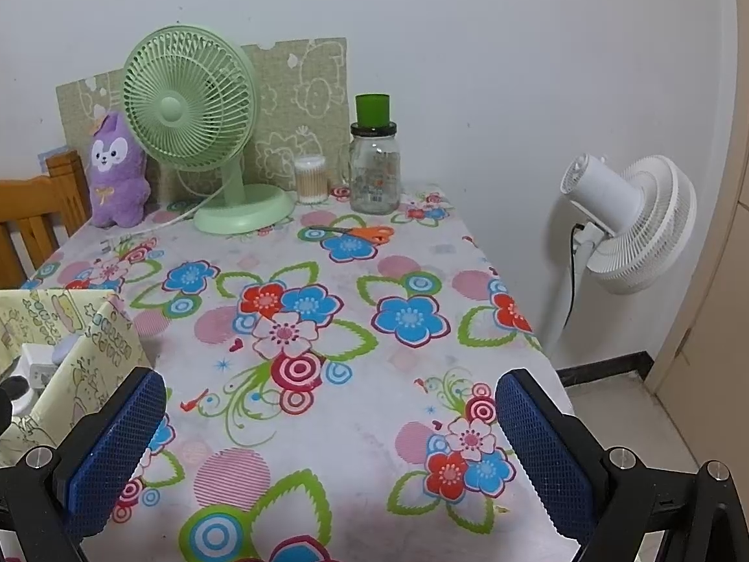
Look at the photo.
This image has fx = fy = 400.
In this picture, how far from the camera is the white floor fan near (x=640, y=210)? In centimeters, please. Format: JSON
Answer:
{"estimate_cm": 55.9}
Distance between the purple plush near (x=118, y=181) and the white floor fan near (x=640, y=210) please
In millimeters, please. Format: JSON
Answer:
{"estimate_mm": 947}
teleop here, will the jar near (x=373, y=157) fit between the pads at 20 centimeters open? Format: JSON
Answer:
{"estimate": true}
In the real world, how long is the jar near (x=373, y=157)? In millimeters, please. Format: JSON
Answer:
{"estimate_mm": 138}
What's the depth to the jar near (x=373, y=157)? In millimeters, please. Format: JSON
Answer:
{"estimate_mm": 594}
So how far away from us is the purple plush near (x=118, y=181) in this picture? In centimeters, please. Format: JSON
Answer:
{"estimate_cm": 63.8}
